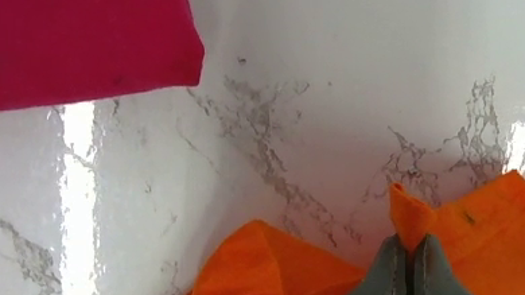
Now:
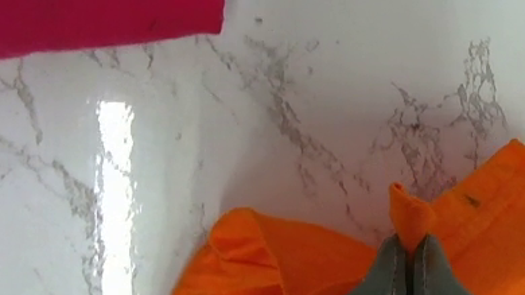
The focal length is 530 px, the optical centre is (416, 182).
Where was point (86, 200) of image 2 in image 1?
[40, 261]
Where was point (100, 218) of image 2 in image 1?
[57, 281]
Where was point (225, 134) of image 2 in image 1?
[202, 185]
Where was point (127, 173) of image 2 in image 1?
[88, 230]
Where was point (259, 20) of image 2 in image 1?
[242, 61]
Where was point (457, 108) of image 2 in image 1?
[456, 152]
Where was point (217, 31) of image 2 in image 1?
[194, 83]
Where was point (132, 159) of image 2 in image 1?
[95, 215]
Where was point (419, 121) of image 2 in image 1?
[416, 168]
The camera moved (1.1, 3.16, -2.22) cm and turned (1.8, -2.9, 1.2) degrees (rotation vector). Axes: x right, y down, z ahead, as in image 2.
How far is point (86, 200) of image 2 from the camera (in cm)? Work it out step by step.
Same point in image 1: (40, 261)
Lens distortion: too large to triangulate
Depth by eye ≈ 22.6 cm
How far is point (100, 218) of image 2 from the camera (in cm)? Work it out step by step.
Same point in image 1: (57, 281)
Lens distortion: too large to triangulate
Depth by eye ≈ 23.0 cm
